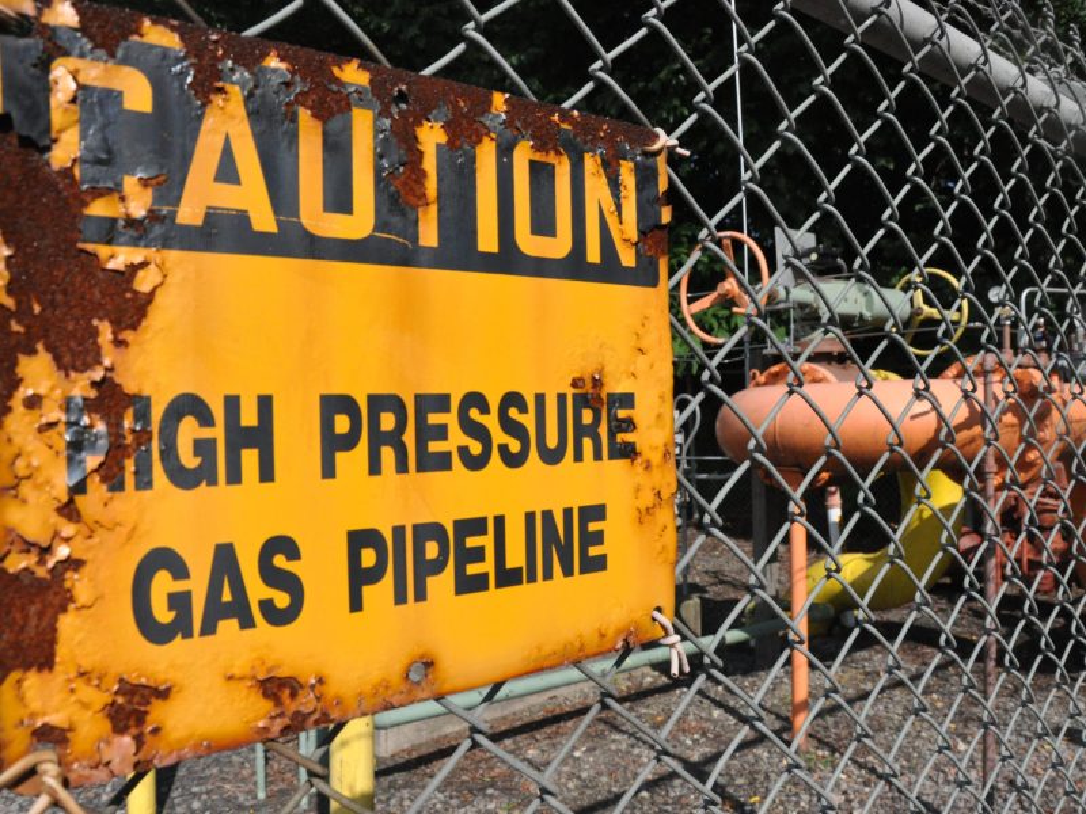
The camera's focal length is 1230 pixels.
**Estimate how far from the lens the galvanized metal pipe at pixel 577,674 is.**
3.50 m

